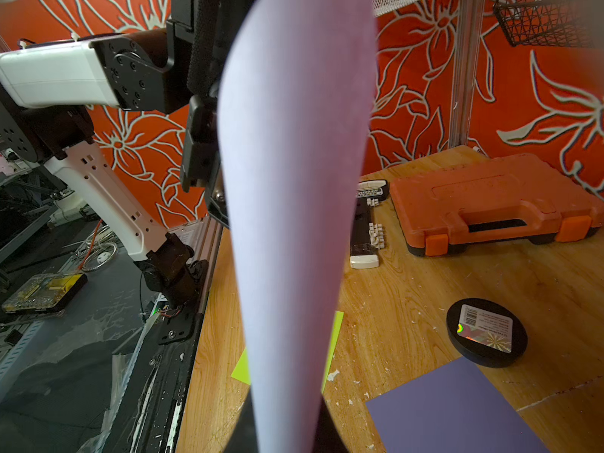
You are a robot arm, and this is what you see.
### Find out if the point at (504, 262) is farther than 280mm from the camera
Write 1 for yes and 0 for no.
1

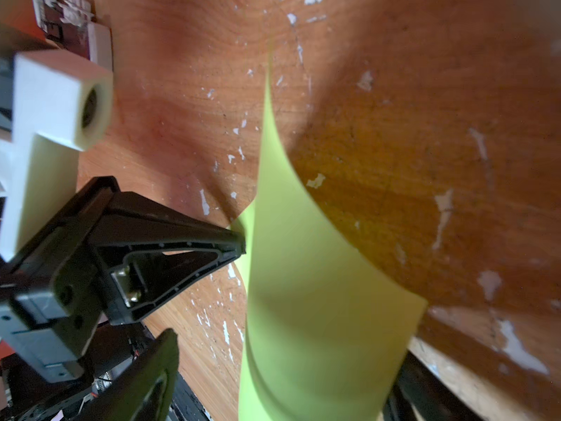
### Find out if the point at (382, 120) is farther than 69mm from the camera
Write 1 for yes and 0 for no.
1

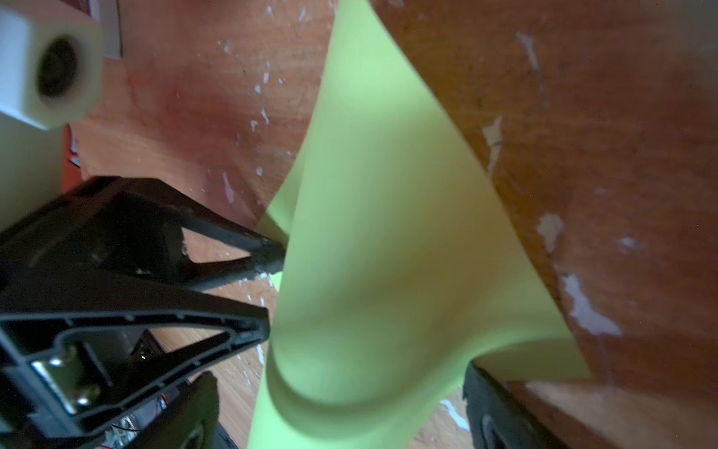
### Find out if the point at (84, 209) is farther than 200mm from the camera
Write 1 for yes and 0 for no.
0

